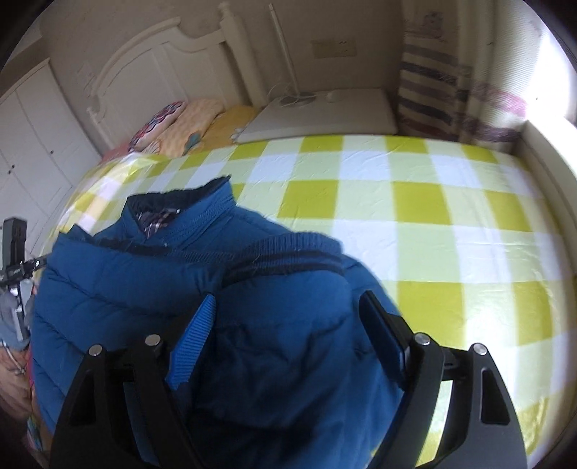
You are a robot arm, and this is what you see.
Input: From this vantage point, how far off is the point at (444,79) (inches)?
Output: 14.6 inches
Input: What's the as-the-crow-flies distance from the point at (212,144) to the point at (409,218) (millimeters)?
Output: 799 millimeters
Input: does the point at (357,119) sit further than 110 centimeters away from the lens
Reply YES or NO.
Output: NO
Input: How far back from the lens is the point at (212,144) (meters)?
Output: 0.780 meters
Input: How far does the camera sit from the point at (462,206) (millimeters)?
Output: 173 millimeters
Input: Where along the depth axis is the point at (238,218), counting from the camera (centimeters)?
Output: 22.2 centimeters
